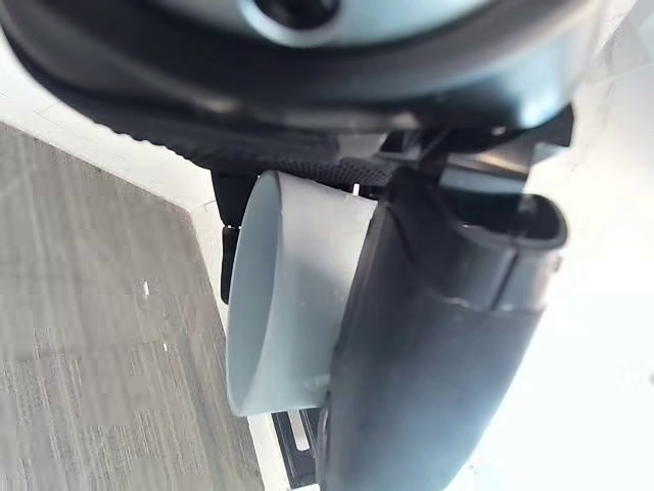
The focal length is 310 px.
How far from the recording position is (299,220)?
91 millimetres

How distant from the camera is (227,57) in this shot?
0.043 metres

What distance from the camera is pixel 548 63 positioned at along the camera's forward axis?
45 millimetres

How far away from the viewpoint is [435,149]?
5.6 cm

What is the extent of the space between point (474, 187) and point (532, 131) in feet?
0.046

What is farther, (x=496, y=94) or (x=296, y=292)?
(x=296, y=292)

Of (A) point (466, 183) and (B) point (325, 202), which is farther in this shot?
(B) point (325, 202)

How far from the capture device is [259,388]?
0.091 metres

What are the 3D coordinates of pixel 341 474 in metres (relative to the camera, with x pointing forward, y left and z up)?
(0.073, -0.001, -0.052)

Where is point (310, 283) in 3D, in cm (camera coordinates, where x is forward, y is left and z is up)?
(8.7, 0.8, -0.8)

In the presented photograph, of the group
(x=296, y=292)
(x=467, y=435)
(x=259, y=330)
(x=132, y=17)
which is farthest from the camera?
(x=259, y=330)

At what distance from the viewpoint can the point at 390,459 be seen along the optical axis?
0.065 metres

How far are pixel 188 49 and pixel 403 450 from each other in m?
0.079

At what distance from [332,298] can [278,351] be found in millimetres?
21

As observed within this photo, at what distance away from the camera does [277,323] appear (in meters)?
0.085

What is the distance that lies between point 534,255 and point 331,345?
0.188 ft

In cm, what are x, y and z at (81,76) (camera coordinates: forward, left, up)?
(4.3, 3.7, 2.5)

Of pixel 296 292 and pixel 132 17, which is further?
pixel 296 292

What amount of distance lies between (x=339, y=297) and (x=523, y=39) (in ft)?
0.219

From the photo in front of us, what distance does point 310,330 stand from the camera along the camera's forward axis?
8.6 cm

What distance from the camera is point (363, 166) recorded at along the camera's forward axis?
94 mm

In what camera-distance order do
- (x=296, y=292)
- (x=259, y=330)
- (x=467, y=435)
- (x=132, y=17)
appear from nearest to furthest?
(x=132, y=17), (x=467, y=435), (x=296, y=292), (x=259, y=330)
